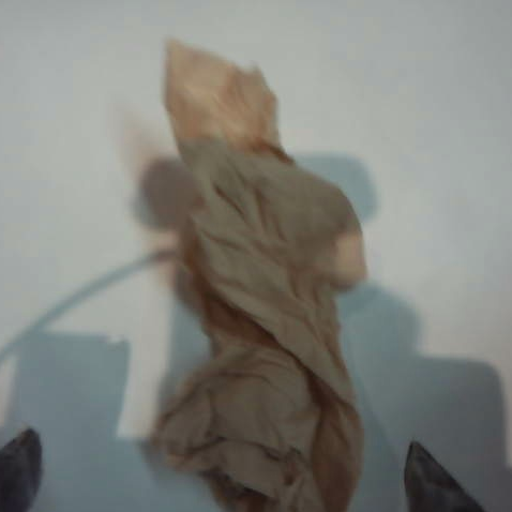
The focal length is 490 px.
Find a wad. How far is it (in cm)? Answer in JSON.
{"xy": [261, 320], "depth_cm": 14.2}
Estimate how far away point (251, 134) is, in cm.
14.6
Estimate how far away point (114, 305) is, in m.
0.170
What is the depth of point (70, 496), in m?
0.154
